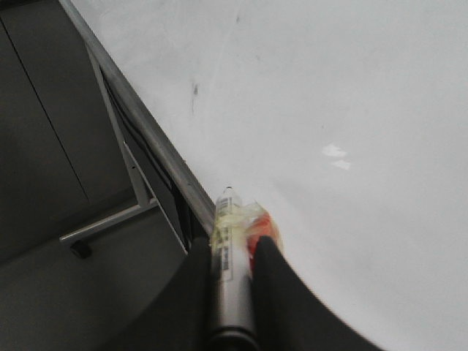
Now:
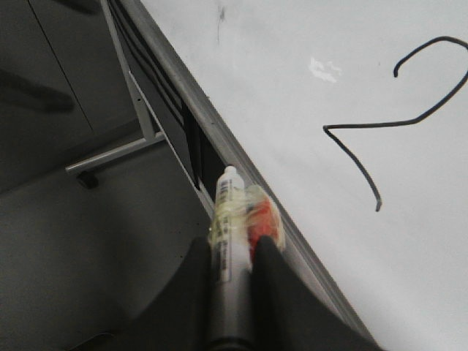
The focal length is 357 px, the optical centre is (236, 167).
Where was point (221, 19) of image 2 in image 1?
[195, 94]
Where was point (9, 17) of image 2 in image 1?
[11, 97]
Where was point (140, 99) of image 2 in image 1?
[134, 166]
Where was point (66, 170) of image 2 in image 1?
[60, 240]
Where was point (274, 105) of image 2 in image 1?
[240, 165]
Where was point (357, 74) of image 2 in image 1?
[306, 136]
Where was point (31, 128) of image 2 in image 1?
[27, 199]
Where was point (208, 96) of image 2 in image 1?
[184, 160]
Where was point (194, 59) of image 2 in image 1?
[172, 128]
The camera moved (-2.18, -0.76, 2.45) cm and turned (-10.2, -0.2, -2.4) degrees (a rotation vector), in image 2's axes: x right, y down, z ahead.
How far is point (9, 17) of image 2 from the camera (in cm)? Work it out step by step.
Same point in image 1: (11, 97)
Lens distortion: small
Corrected for the turn = (11, 97) rotated by (10.2, 0.2, 2.4) degrees = (5, 18)
Parallax in x = 5 - 9 = -4 px, too small to triangulate
Depth ≈ 79.8 cm
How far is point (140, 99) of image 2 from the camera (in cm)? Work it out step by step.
Same point in image 1: (134, 166)
Lens distortion: small
Corrected for the turn = (134, 166) rotated by (10.2, 0.2, 2.4) degrees = (135, 97)
Parallax in x = 135 - 140 = -5 px, too small to triangulate
Depth ≈ 111.2 cm
